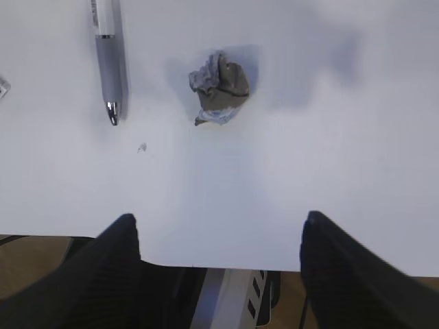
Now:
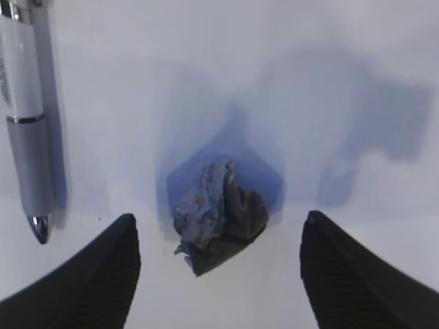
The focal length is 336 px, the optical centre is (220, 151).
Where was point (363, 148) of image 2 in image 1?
[303, 34]
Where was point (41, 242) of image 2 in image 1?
[113, 124]
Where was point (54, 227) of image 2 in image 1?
[121, 117]
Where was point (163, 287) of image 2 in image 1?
[190, 158]
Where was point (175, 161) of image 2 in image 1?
[190, 59]
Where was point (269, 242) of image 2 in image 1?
[255, 113]
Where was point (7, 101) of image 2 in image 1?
[97, 25]
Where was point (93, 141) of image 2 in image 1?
[142, 52]
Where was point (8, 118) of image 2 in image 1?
[96, 36]
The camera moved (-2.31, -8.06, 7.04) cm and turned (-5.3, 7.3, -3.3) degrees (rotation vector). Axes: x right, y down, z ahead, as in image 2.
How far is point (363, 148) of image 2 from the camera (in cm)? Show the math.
In image 1: (303, 34)
Lens distortion: small
With the camera's turn undone = (303, 34) rotated by (5.3, -7.3, 3.3) degrees = (268, 5)
Disparity in y = 5 - 148 = -143 px
Pixels from centre = 5 - 151 = -146 px
Depth = (focal length * move down - pixels from centre * move ahead) / disparity = (336 * (-8.06) - (-146) * 7.04) / (-143) = (-2708.16 - (-1027.84)) / (-143) = -1680.32 / (-143) = 11.8 cm
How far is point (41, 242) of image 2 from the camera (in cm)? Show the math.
In image 1: (113, 124)
Lens distortion: small
With the camera's turn undone = (113, 124) rotated by (5.3, -7.3, 3.3) degrees = (65, 82)
Disparity in y = 82 - 242 = -160 px
Pixels from centre = 82 - 151 = -69 px
Depth = (focal length * move down - pixels from centre * move ahead) / disparity = (336 * (-8.06) - (-69) * 7.04) / (-160) = (-2708.16 - (-485.76)) / (-160) = -2222.4 / (-160) = 13.9 cm
